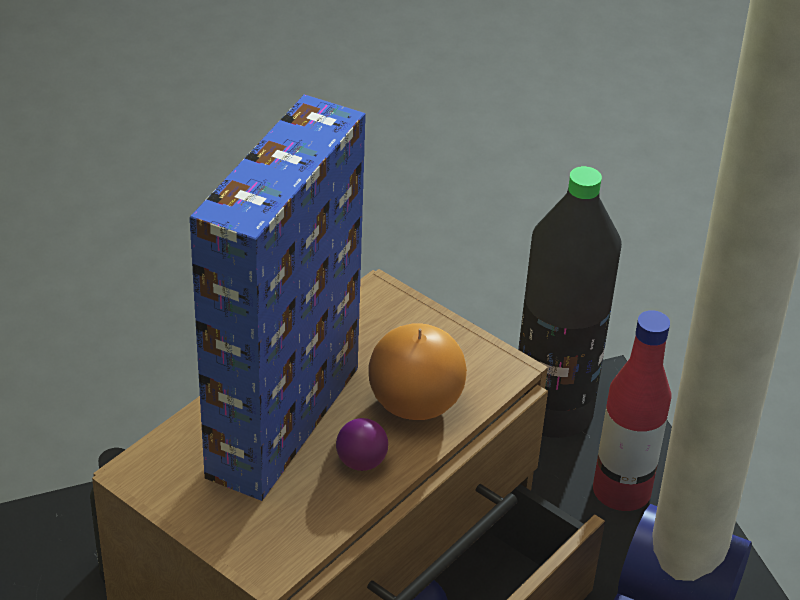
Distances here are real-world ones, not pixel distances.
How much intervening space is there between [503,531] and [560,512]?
0.288 ft

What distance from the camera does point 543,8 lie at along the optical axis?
388.2 cm

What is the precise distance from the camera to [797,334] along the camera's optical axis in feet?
10.035

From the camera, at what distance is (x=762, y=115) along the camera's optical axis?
3.477ft

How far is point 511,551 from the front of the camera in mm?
1604

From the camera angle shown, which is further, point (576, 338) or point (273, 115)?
point (273, 115)

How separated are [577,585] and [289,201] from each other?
1.753ft

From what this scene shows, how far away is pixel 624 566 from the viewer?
4.749ft

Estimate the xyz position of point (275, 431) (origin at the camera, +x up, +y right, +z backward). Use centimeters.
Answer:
(-10.5, -9.9, -131.9)

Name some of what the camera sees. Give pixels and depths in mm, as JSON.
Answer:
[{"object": "box", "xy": [278, 292], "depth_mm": 1231}, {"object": "bottle", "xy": [635, 420], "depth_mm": 1580}]

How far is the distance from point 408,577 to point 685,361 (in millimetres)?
318

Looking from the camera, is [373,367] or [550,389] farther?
[550,389]

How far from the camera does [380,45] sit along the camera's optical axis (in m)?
3.735

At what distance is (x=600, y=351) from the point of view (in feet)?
5.514

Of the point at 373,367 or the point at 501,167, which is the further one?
the point at 501,167

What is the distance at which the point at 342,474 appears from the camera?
4.488ft

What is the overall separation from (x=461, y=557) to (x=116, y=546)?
36.5cm

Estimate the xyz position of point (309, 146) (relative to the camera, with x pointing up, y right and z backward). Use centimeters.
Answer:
(11.5, -6.8, -124.4)
